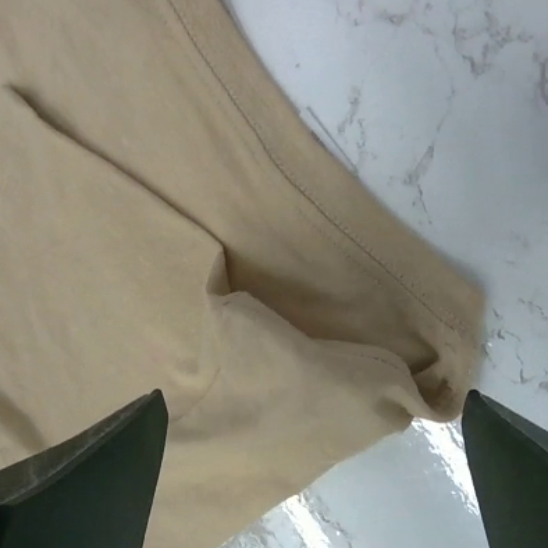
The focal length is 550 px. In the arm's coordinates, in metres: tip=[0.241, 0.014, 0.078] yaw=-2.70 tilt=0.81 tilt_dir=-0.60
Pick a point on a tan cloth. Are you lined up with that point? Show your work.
Tan cloth: pixel (117, 221)
Spot straight below the gripper: (384, 362)
Gap right in the picture ≈ -0.138 m
Gap up in the picture ≈ 0.051 m
Picture right, in the arm's axes = (cos(yaw), sin(yaw)) = (cos(-2.70), sin(-2.70)) = (-0.904, -0.427)
Picture up, in the arm's axes = (-sin(yaw), cos(yaw)) = (0.427, -0.904)
Move = gap right × picture right + gap up × picture up = -0.138 × (-0.904, -0.427) + 0.051 × (0.427, -0.904) = (0.147, 0.013) m
Goal = tip + move = (0.241, 0.014) + (0.147, 0.013) = (0.388, 0.027) m
Length of the move = √(0.147² + 0.013²) = 0.148 m
Lined up (within 0.02 m)? 0.148 ≥ 0.02, so no
